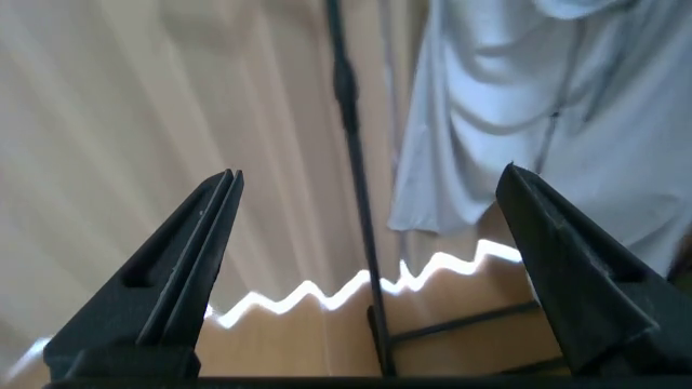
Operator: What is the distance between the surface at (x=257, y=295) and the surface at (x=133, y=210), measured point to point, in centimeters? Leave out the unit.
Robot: 49.2
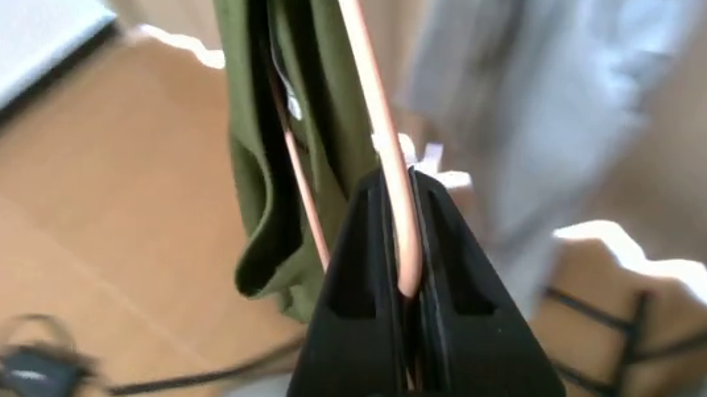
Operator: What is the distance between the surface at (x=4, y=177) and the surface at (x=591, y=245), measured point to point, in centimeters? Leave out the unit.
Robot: 177.6
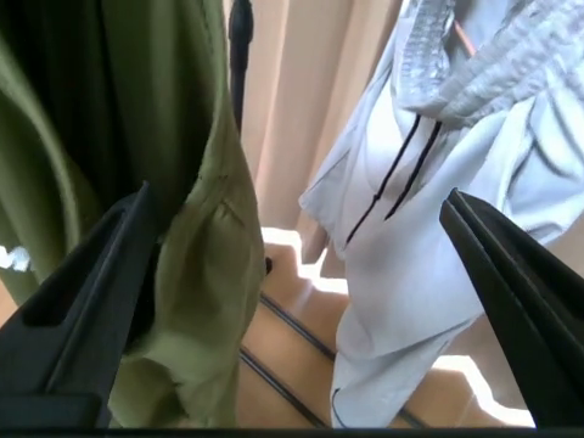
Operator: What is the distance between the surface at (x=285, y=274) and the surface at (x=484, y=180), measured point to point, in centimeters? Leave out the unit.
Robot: 96.9
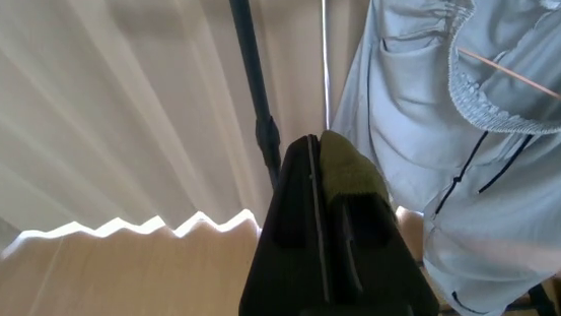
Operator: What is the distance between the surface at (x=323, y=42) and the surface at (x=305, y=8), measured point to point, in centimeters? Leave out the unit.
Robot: 8.8
